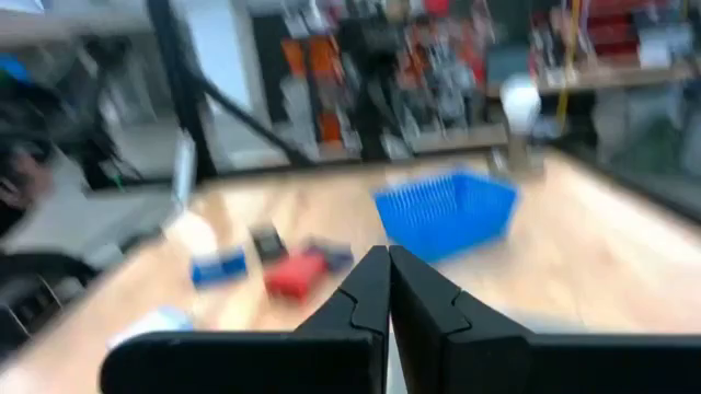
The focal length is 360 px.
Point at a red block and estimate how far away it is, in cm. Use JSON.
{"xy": [296, 274], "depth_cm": 35.6}
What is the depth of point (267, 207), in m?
0.593
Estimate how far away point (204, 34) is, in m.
4.163
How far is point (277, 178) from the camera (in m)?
0.718
